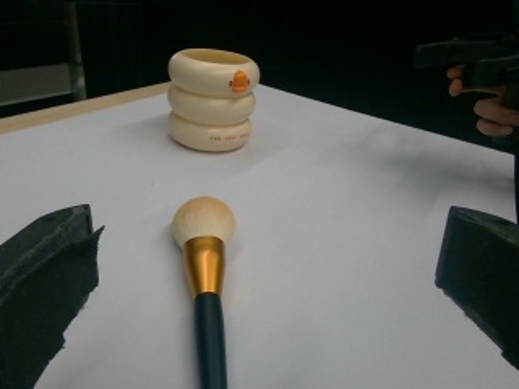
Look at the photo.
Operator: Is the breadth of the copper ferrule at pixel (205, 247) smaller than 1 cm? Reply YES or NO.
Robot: NO
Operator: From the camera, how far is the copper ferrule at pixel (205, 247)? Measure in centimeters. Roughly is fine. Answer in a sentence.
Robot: From the lens, the copper ferrule at pixel (205, 247) is about 23 cm away.
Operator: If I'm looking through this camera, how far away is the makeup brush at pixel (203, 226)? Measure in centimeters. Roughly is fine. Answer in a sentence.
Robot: The distance from the camera to the makeup brush at pixel (203, 226) is 25 cm.
